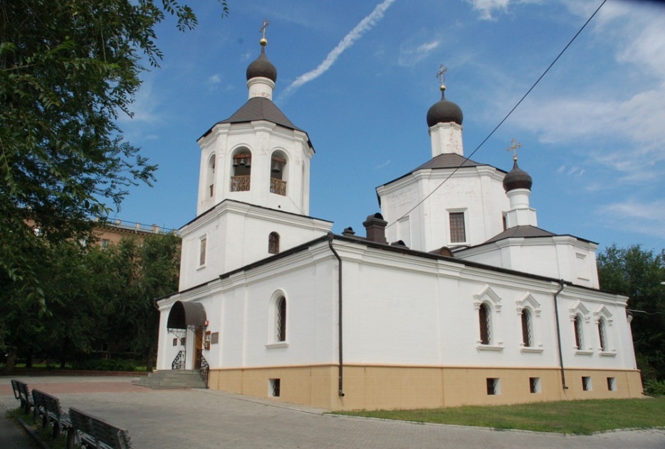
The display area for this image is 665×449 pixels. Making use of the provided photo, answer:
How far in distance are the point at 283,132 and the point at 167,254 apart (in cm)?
2097

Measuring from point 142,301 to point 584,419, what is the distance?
29.0m

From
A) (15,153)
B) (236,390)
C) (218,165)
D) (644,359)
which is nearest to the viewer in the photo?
(15,153)

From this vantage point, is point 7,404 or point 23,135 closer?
point 23,135

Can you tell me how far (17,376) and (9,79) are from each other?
90.1ft

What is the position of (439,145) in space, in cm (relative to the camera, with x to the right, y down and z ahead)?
(553, -406, 2778)

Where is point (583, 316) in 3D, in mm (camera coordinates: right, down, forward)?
(10332, 3796, 22172)

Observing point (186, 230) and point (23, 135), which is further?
point (186, 230)

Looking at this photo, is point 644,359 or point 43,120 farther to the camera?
point 644,359

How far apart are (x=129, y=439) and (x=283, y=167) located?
1643cm

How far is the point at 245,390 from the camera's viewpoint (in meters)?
17.0

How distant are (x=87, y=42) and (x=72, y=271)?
11340mm

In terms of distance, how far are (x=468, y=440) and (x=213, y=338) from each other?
37.7 ft

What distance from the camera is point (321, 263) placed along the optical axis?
48.4 feet

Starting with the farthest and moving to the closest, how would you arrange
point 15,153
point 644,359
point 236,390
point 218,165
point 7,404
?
1. point 644,359
2. point 218,165
3. point 236,390
4. point 7,404
5. point 15,153

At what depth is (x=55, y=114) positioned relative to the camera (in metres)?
7.43

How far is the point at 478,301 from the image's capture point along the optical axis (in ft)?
58.1

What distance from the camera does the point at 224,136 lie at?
827 inches

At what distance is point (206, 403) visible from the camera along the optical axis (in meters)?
14.1

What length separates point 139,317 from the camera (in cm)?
3619

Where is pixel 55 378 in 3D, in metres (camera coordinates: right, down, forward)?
(-13.84, 7.67, 26.94)

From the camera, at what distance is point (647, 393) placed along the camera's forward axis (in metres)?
25.1

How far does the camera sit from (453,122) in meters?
28.1
